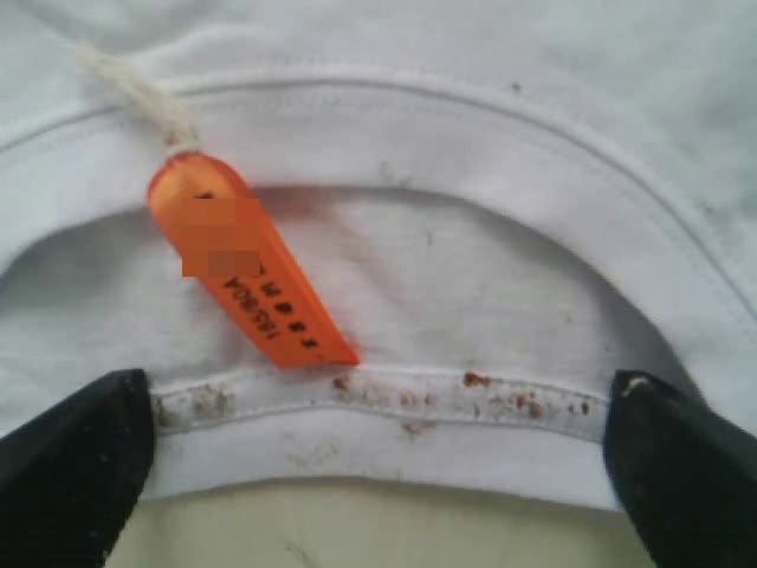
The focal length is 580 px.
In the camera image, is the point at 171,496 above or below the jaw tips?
below
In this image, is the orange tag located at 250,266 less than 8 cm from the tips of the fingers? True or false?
true
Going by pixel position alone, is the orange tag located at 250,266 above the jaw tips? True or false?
true
